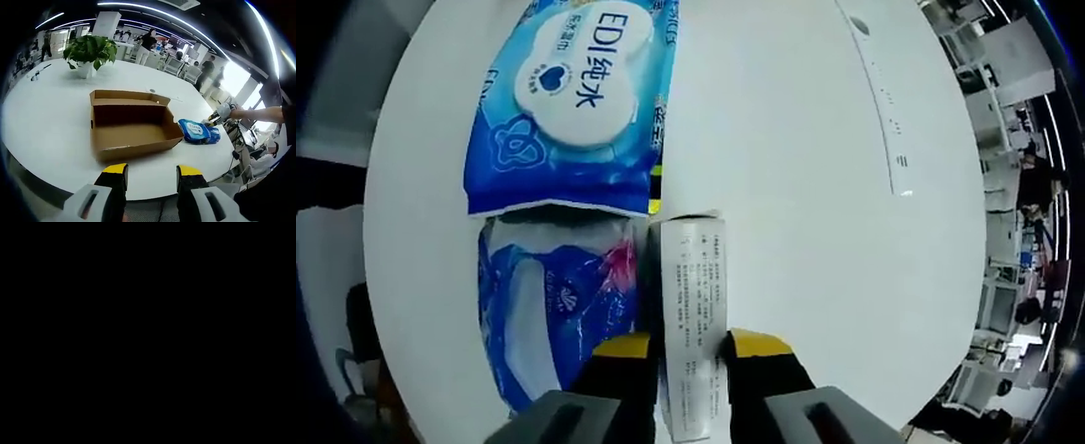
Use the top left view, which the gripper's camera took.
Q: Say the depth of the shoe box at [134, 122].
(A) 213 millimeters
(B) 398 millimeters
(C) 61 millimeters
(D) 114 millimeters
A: B
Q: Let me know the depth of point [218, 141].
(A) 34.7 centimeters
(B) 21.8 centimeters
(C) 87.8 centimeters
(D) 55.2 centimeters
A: D
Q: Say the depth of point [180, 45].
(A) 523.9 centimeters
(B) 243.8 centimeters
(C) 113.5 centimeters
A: B
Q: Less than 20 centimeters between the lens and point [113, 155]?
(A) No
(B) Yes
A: A
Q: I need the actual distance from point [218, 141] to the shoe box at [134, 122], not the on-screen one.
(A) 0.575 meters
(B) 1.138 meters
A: A
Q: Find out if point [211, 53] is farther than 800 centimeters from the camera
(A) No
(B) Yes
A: A
